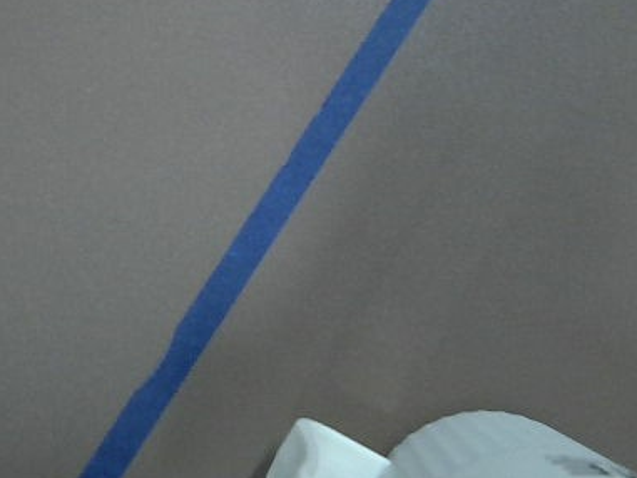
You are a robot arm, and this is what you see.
> What depth would a depth sensor at the camera report for the spot at pixel (515, 61)? [inches]
9.4
> For this image, determine the depth of the spot at pixel (61, 17). [inches]
8.7
> Give the depth of the spot at pixel (72, 325) relative to the camera. [inches]
8.6
> Work out how far the spot at pixel (442, 305) is from the camera's viewpoint. [inches]
9.2
> Does the spot at pixel (567, 435) fall at a range of less than 20 inches from the camera?
Yes.
> How far from the camera would you say the spot at pixel (268, 283) is? [inches]
8.9
> Quick check: how far is the spot at pixel (567, 435) from the spot at pixel (61, 17)? [inches]
7.7
